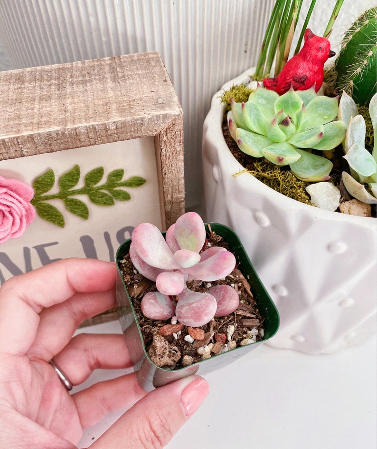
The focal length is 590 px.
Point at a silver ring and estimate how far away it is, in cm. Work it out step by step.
Position in the image: (61, 376)
Edge pixels: (50, 360), (71, 389)
Span in the image = √((71 - 50)² + (389 - 360)²) = 36 px
Actual span ≈ 2.0 cm
Distance = focal length · actual span / span in the image = 590 · 2.0 / 36 = 32.8 cm
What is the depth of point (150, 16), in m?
0.280
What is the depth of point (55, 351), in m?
0.335
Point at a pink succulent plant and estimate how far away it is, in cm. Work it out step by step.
Position in the image: (182, 270)
Edge pixels: (147, 223), (214, 316)
Span in the image = √((214 - 147)² + (316 - 223)²) = 115 px
Actual span ≈ 4.9 cm
Distance = focal length · actual span / span in the image = 590 · 4.9 / 115 = 25.1 cm
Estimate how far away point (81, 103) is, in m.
0.266
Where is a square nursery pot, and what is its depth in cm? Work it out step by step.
Position in the image: (206, 366)
Edge pixels: (129, 351), (261, 283)
Span in the image = √((261 - 129)² + (351 - 283)²) = 148 px
Actual span ≈ 6.9 cm
Distance = focal length · actual span / span in the image = 590 · 6.9 / 148 = 27.5 cm
